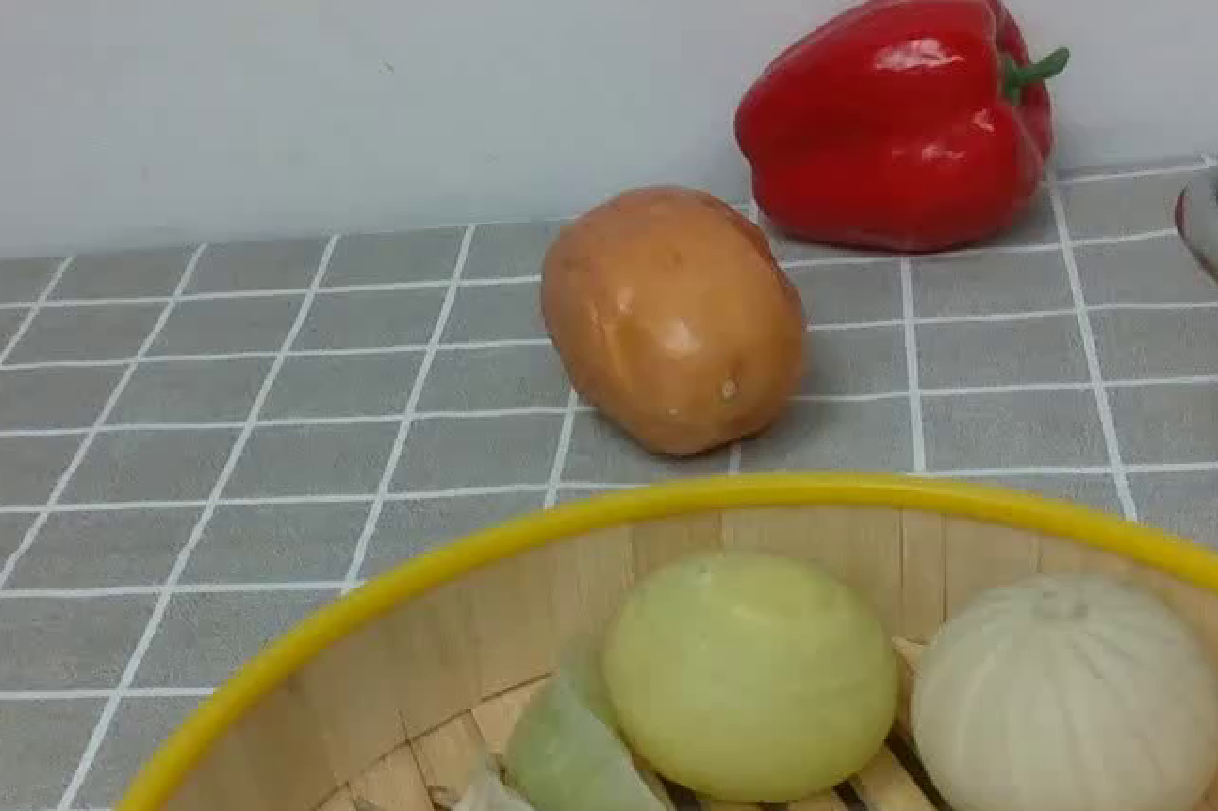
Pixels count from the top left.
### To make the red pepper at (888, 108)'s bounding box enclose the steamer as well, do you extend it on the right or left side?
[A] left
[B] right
[A]

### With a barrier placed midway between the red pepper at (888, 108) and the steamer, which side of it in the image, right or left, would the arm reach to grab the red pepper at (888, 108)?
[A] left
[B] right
[B]

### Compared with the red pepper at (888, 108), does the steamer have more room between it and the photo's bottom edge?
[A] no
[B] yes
[A]

